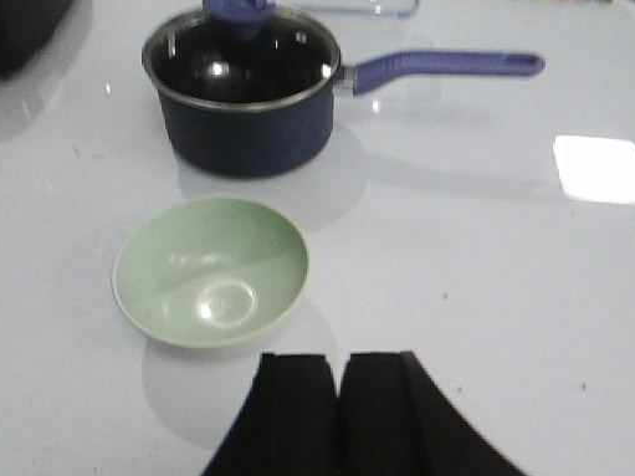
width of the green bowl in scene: 14cm
